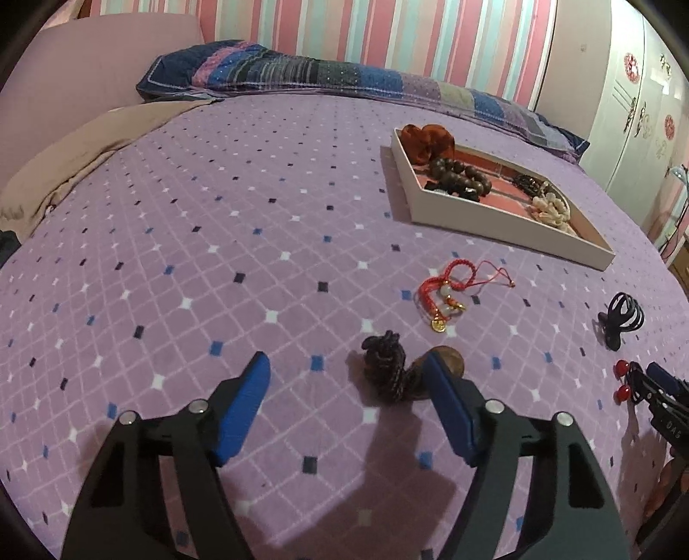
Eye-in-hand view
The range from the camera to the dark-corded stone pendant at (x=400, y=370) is 11.6 cm.
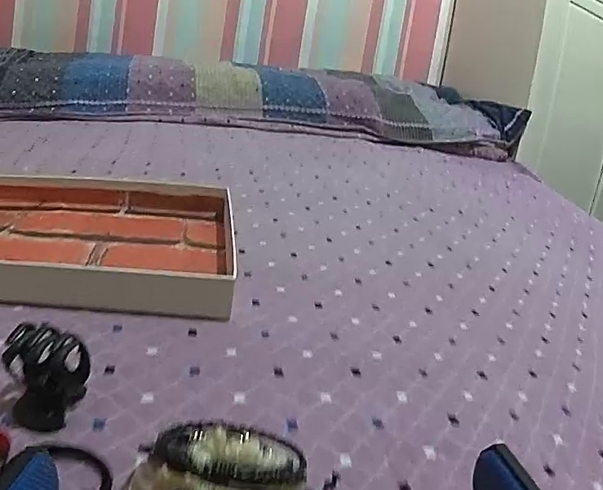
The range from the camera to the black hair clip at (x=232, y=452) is 20.8 cm.
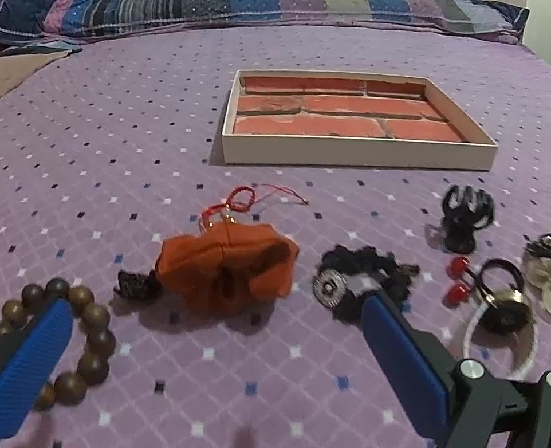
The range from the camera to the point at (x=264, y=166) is 37.9 cm.
